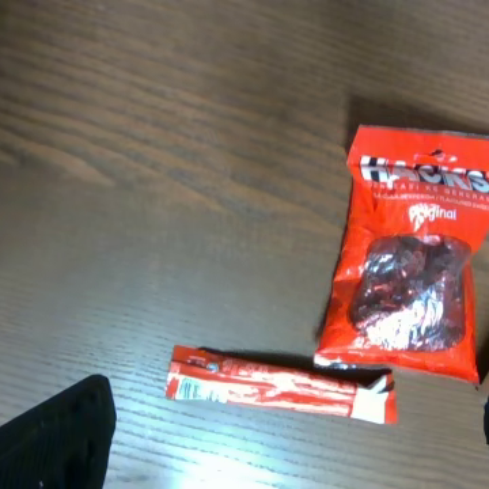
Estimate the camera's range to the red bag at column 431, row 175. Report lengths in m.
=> About 0.278 m.
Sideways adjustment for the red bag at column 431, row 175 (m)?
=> 0.085 m to the right.
